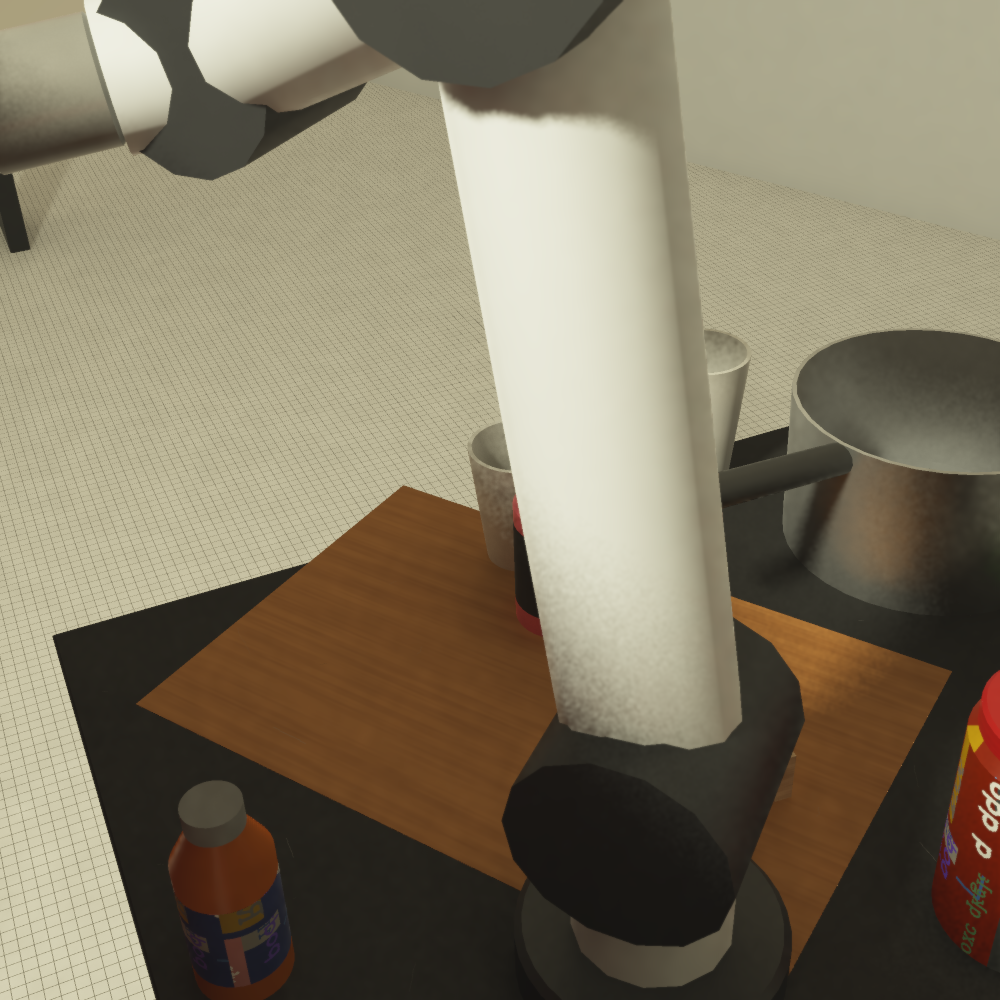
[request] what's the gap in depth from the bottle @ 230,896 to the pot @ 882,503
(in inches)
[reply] 10 inches.
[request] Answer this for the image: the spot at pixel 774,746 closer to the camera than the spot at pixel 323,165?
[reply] Yes.
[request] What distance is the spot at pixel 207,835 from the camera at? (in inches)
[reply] 25 inches.
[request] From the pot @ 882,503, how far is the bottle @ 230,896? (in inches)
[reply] 19 inches.
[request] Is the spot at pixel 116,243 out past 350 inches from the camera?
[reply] No.
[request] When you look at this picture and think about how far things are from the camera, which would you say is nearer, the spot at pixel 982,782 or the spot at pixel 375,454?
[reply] The spot at pixel 982,782.
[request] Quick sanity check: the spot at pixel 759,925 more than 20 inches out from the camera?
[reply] Yes.
